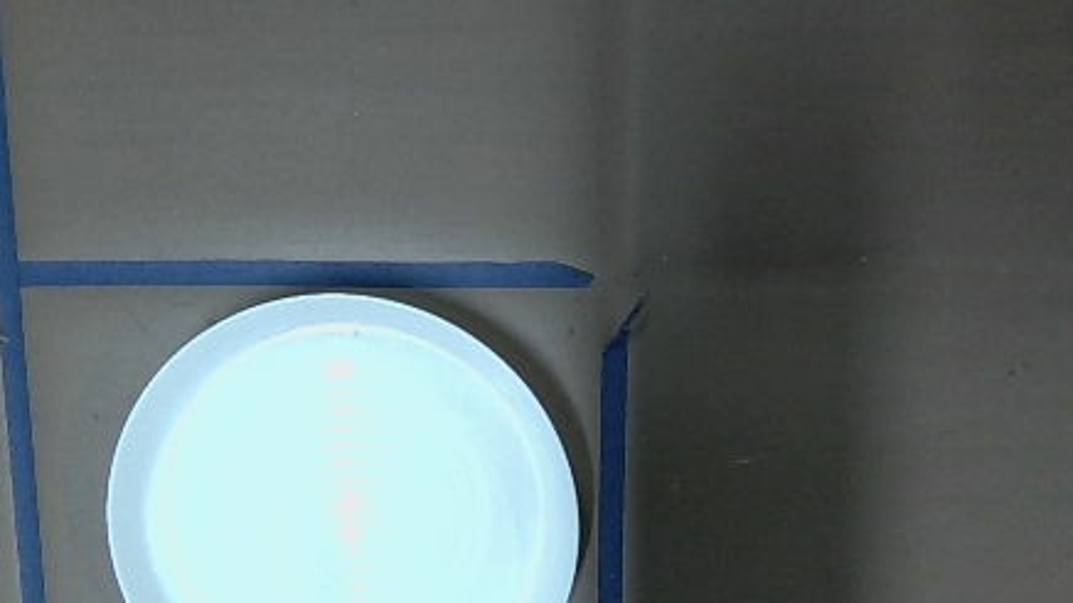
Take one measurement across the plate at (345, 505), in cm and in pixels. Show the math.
Real size ≈ 18.5 cm
Opposite edges: (113, 460), (573, 579)
Size in pixels = √((573 − 113)² + (579 − 460)²) = 475 px
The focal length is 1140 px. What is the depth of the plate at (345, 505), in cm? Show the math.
Depth = focal length × real size ÷ size in pixels = 1140 × 18.5 ÷ 475 = 44.4 cm
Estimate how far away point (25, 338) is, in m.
0.45
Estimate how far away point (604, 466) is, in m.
0.45
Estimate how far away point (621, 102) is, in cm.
42.4
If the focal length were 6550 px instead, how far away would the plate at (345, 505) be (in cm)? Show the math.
Depth = focal length × real size ÷ size in pixels = 6550 × 18.5 ÷ 475 = 255.1 cm
